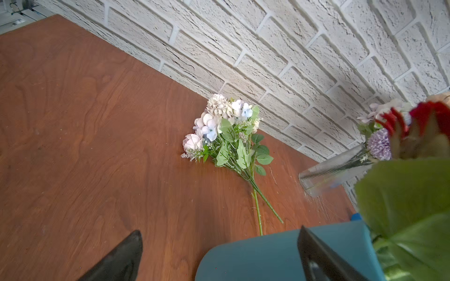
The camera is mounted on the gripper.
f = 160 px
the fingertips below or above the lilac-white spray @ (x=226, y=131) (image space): below
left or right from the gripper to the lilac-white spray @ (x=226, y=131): right
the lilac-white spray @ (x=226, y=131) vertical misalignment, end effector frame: down: 3.7 cm
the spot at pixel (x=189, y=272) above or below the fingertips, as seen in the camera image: below
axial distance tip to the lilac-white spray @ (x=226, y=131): 24.5 cm
